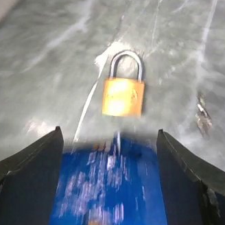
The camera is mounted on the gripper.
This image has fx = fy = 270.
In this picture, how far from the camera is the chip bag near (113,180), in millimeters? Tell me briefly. Relative to the camera, the chip bag near (113,180) sits at a depth of 225 mm.
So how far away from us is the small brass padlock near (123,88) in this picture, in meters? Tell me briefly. The estimated depth of the small brass padlock near (123,88) from the camera is 0.244 m.
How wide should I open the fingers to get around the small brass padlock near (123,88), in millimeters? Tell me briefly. The physical width of the small brass padlock near (123,88) comes out to 38 mm.
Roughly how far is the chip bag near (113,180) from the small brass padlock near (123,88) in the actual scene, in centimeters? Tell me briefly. Straight-line distance, the chip bag near (113,180) to the small brass padlock near (123,88): 8.1 cm.
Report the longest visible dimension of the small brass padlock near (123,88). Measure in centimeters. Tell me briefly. A ruler laid along the small brass padlock near (123,88) would read about 6.2 cm.
